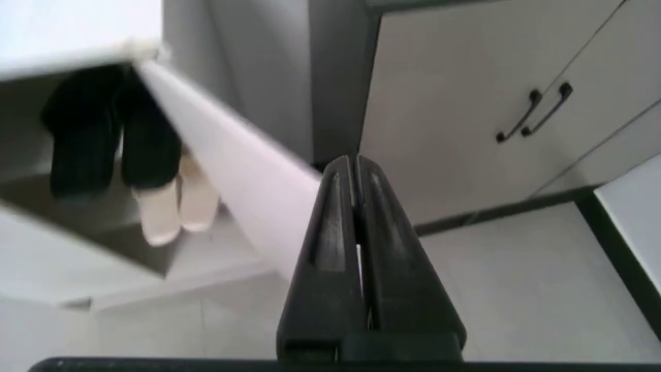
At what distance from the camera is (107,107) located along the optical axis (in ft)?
1.57

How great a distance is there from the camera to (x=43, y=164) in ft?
1.59

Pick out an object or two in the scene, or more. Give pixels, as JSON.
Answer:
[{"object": "open door", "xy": [238, 164]}]
